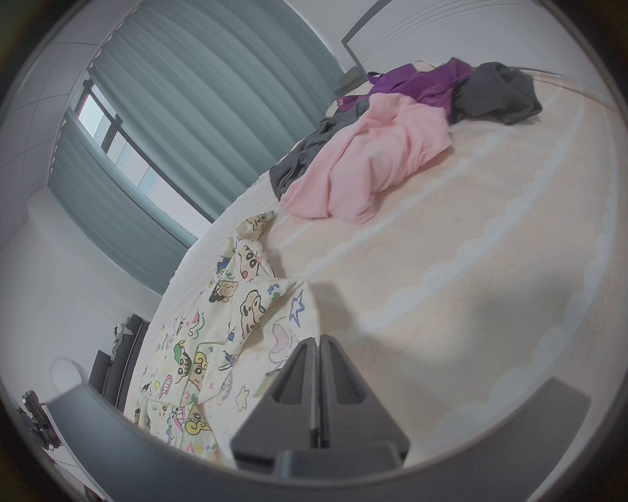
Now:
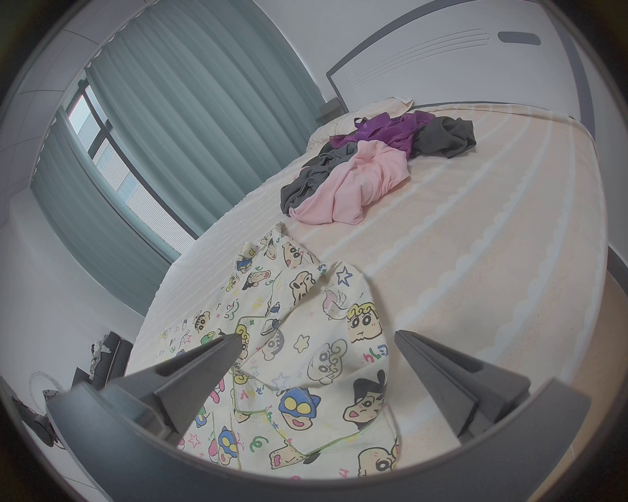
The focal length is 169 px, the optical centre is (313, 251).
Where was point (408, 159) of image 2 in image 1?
[448, 122]
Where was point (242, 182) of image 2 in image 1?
[256, 164]
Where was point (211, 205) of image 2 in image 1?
[225, 189]
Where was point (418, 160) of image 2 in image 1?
[462, 125]
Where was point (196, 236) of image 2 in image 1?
[212, 221]
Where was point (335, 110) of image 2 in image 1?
[355, 80]
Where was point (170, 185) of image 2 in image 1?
[184, 171]
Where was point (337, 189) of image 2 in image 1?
[333, 166]
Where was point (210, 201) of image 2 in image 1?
[225, 185]
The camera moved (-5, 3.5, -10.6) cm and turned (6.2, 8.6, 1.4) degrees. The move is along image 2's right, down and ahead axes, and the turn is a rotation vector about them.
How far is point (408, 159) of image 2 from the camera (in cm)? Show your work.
Match in image 1: (448, 122)
Lens distortion: too large to triangulate
Estimated depth ≈ 33.9 cm
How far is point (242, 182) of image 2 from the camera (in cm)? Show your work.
Match in image 1: (256, 164)
Lens distortion: too large to triangulate
Estimated depth ≈ 138.7 cm
